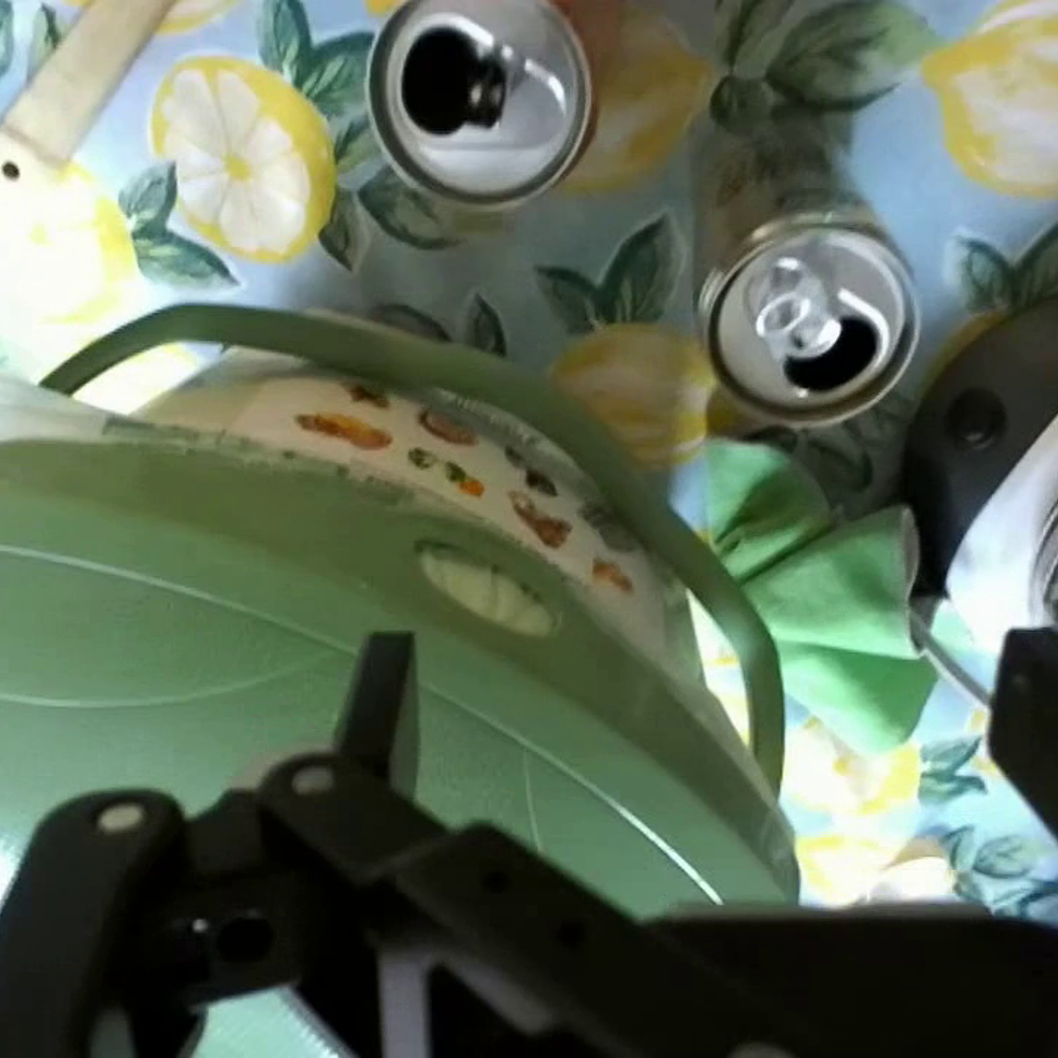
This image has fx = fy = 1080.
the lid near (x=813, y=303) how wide 5.1 cm
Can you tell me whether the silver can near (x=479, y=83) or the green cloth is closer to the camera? the silver can
